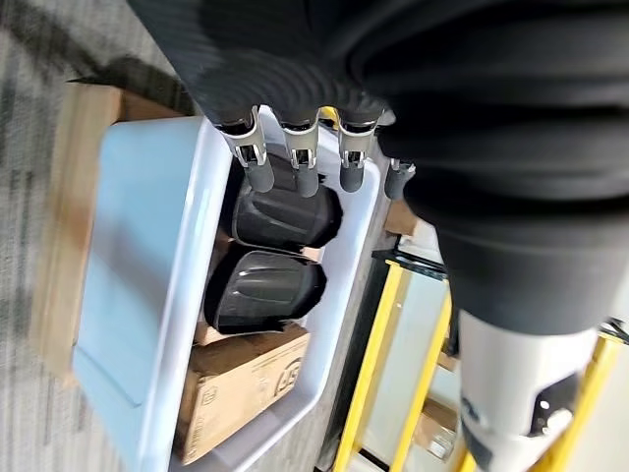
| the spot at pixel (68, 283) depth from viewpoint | 42.9 cm |
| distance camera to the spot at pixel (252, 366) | 44.1 cm |
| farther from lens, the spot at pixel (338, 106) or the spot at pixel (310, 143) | the spot at pixel (310, 143) |
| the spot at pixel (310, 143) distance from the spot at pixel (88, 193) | 40.0 cm |
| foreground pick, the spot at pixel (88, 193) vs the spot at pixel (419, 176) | the spot at pixel (419, 176) |
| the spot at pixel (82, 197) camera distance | 41.3 cm |
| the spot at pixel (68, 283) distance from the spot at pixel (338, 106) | 49.9 cm |
